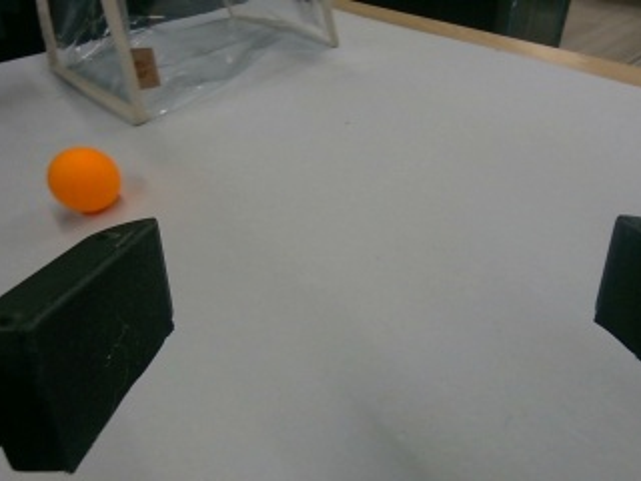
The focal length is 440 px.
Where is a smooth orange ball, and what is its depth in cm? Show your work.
Position in the image: (83, 169)
Edges: (84, 147), (84, 213)
Size in the image = 213 - 147 = 66 px
Actual size ≈ 4.1 cm
Distance from the camera = focal length × actual size / size in the image = 440 × 4.1 / 66 = 27.3 cm
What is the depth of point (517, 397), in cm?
17.3
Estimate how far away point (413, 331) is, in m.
0.199
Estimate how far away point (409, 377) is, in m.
0.182
